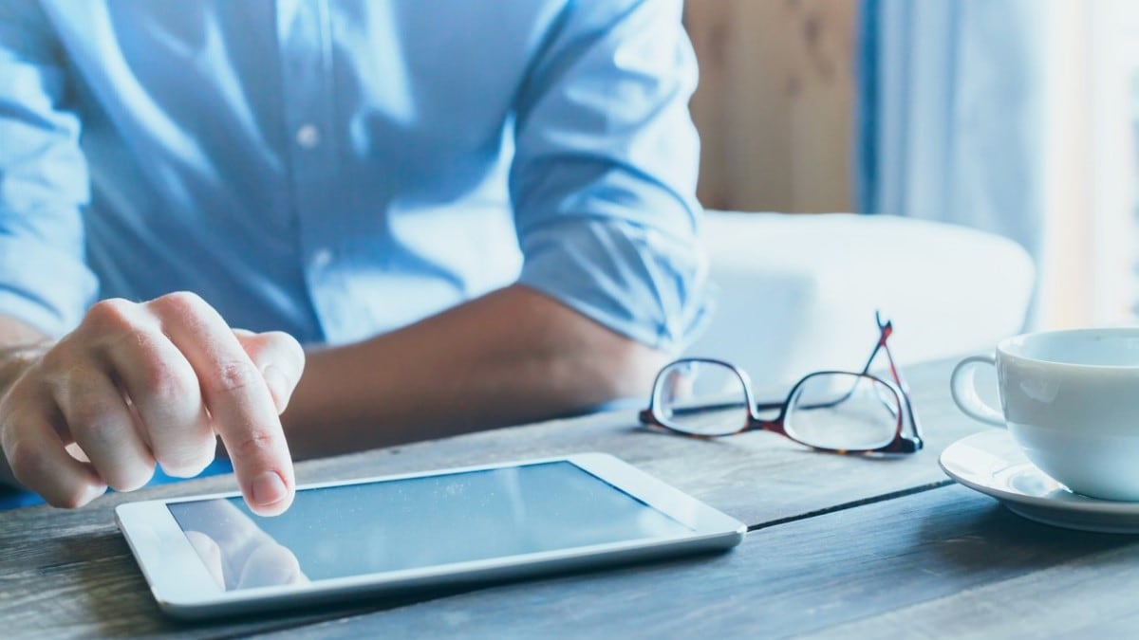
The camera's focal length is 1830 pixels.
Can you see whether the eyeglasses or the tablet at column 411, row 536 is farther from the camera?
the eyeglasses
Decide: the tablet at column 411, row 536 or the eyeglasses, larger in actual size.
the tablet
